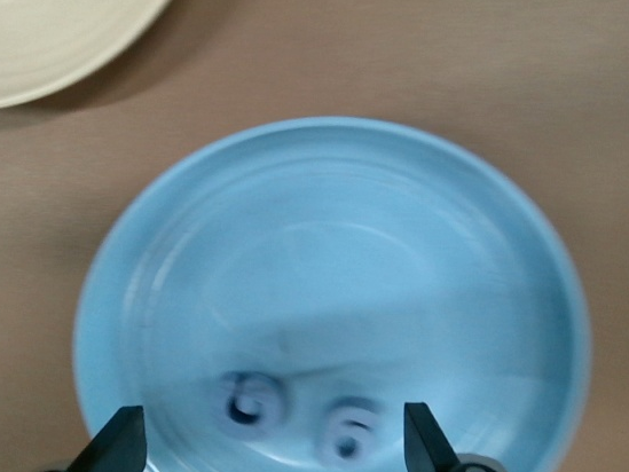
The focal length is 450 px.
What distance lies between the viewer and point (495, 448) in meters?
0.190

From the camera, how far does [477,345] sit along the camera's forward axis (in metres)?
0.190

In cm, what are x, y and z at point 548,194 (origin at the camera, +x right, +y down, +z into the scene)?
(9.7, -1.7, 18.6)

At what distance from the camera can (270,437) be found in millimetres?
198

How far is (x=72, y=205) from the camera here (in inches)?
7.24

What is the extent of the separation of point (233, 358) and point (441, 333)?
91 mm

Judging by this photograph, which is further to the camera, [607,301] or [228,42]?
[607,301]

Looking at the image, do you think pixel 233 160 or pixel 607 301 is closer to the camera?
pixel 233 160

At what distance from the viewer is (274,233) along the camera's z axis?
18.1 cm

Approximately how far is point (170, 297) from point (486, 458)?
0.153 m

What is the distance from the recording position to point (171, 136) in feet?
0.589

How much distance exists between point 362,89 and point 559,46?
7.7cm

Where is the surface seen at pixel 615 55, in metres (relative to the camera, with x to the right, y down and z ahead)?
(0.117, -0.070, 0.176)

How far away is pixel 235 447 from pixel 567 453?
15.8cm

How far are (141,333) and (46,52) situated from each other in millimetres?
113

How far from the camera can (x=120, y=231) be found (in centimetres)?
16.0

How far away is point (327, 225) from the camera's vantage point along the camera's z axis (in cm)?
18.1

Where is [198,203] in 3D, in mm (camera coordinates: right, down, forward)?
(-45, -13, 171)

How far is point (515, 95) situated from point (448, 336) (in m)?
0.101

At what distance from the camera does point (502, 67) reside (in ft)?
0.578
